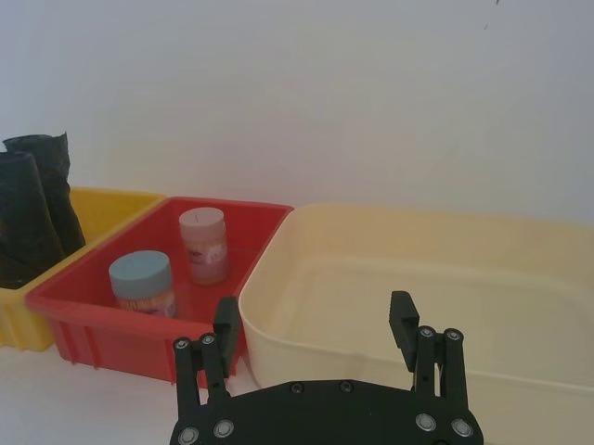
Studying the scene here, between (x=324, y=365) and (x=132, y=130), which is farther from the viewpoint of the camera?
(x=132, y=130)

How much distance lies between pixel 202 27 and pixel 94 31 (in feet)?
0.524

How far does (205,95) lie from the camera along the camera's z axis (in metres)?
0.490

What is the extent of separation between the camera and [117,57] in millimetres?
495

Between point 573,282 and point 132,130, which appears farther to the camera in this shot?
point 132,130

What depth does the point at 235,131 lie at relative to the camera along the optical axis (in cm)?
50.2

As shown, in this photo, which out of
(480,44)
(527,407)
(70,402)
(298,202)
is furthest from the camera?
(298,202)

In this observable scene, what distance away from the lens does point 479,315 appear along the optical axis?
364mm

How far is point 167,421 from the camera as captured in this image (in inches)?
11.02

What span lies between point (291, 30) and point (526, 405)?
0.421 meters

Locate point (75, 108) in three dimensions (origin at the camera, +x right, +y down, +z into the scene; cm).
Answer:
(-33.8, -17.4, 54.8)

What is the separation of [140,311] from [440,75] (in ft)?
1.300

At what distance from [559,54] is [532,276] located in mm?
238

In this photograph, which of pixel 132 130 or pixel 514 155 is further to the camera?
pixel 132 130

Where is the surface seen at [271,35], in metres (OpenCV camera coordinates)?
(-0.033, -0.225, 0.435)

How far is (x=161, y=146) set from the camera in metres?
0.540

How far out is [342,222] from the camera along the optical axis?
0.438m

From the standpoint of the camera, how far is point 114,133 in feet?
1.806

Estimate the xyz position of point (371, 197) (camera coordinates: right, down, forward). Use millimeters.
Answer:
(98, -35, 492)

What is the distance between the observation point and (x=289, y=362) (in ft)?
0.741

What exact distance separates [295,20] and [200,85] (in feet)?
0.499

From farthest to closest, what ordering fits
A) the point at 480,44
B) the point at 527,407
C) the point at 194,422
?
the point at 480,44, the point at 527,407, the point at 194,422

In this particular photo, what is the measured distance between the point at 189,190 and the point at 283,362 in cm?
39.0
